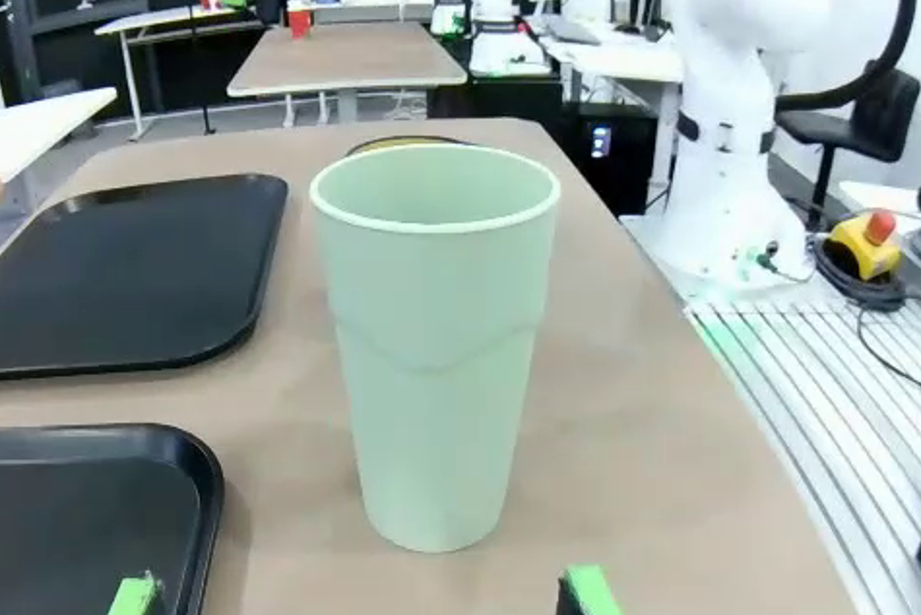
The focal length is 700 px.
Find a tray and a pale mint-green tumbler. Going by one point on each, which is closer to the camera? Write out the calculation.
Tray: at (132, 278), depth ≈ 54.8 cm
Pale mint-green tumbler: at (433, 229), depth ≈ 20.7 cm
Depths: 20.7 < 54.8
Closer: pale mint-green tumbler
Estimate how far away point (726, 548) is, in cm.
29.8
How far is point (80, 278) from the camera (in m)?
0.559
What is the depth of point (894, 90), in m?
1.987
